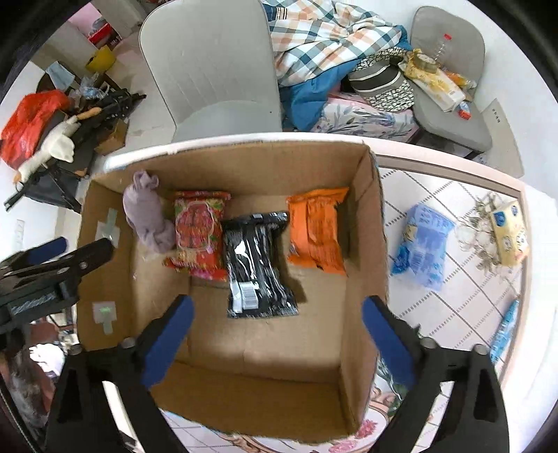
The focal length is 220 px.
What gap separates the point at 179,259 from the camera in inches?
9.10

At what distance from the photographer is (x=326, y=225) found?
0.197 metres

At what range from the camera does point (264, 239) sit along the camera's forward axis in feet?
0.748

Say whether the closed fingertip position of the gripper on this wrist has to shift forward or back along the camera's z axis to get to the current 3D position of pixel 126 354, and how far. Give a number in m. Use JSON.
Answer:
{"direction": "back", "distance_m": 0.074}

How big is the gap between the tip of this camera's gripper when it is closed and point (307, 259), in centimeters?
8.6

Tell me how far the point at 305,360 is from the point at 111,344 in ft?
0.917

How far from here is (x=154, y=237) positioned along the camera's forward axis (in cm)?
23.2

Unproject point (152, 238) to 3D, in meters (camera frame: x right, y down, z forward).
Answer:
(-0.154, 0.003, 0.231)

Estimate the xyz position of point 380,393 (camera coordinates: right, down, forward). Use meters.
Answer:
(0.143, 0.221, 0.217)

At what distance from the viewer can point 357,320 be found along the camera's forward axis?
0.181m

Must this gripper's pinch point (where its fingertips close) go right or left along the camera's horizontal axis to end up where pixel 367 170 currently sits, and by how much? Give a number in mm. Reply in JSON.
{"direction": "right", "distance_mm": 72}

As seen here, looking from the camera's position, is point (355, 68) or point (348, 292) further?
point (355, 68)

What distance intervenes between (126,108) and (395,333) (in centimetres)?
197.7

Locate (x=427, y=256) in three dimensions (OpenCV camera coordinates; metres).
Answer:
(0.169, 0.023, 0.202)

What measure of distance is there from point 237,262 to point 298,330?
0.107 meters

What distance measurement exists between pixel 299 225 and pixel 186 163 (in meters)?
0.124

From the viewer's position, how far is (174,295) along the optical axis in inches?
10.29

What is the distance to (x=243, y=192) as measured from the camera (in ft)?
0.834

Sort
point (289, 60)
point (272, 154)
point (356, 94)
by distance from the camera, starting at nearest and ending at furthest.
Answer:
point (272, 154), point (289, 60), point (356, 94)

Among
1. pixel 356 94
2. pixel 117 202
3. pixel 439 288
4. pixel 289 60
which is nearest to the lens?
pixel 439 288

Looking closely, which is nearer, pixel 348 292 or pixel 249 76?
pixel 348 292

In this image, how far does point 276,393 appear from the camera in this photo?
196 millimetres

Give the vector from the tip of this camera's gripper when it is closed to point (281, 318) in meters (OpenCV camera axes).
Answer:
(0.003, 0.060, 0.111)

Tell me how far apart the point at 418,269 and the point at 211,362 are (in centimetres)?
28.3

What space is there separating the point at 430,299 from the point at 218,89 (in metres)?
0.741

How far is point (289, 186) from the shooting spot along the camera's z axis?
23.4cm
